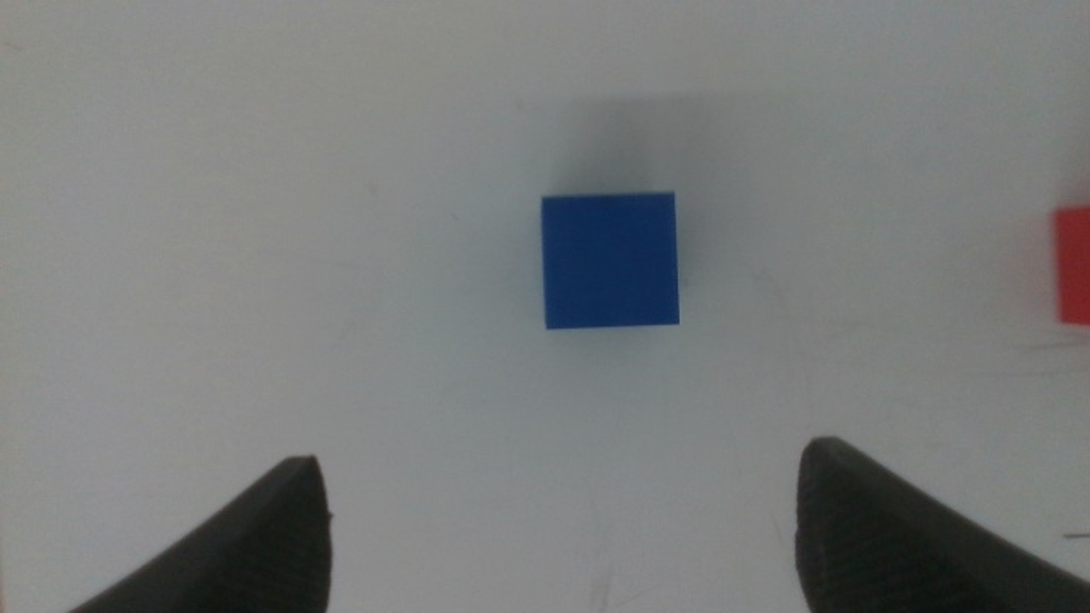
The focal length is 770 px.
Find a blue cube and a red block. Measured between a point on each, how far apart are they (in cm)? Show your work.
Blue cube: pixel (607, 232), depth ≈ 28.2 cm
Red block: pixel (1073, 218), depth ≈ 33.0 cm
Gap across the image ≈ 20.3 cm
Depth gap = 33.0 − 28.2 = 4.8 cm
Straight-line distance = √(gap across the image² + depth gap²) = √(20.3² + 4.8²) = 20.9 cm
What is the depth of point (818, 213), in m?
0.336
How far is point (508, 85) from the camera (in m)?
0.332
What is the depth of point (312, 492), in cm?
11.2
